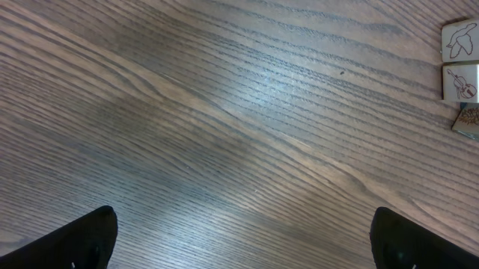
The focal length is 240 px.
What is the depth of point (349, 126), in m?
0.21
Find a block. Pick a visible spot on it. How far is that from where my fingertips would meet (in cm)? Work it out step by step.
Where the fingertips would meet: pixel (237, 221), depth ≈ 9.5 cm
Block: pixel (459, 38), depth ≈ 18.7 cm
Ahead = object depth - fingertip depth = 18.7 - 9.5 = 9.2 cm
Right of the fingertips ≈ 17.2 cm
Down from the fingertips ≈ -10.9 cm
Straight-line distance = √(ahead² + right² + down²) = √(9.2² + 17.2² + (-10.9)²) = 22.3 cm
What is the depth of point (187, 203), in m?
0.20
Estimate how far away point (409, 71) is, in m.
0.20
